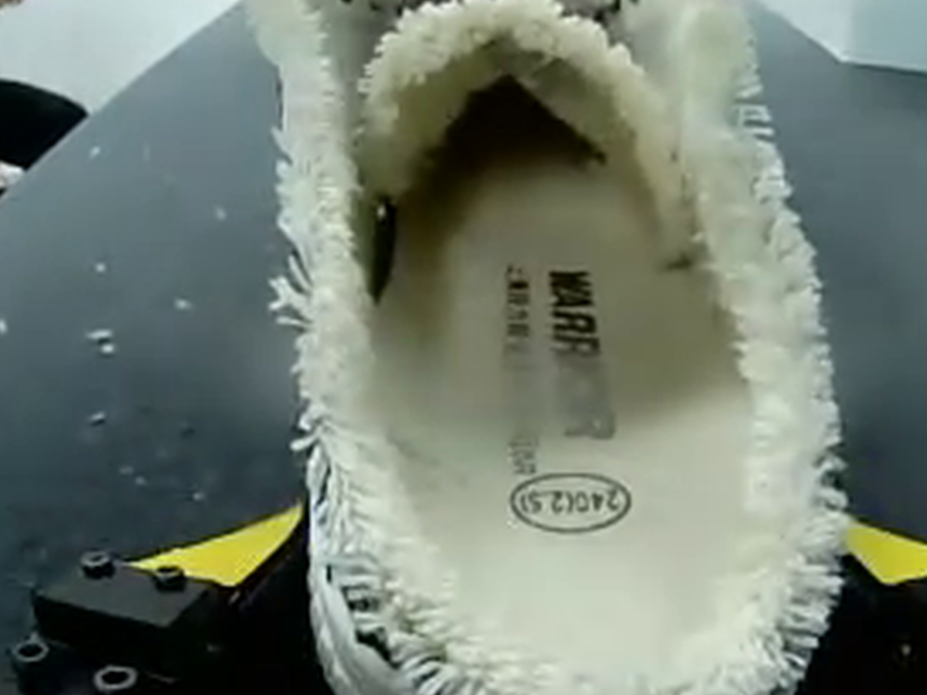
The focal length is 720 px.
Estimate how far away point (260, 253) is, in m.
0.19
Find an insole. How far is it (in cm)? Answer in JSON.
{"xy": [567, 400], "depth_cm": 11.8}
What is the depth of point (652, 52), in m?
0.13
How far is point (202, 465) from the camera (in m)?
0.13
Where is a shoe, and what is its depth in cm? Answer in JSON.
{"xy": [550, 291], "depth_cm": 13.8}
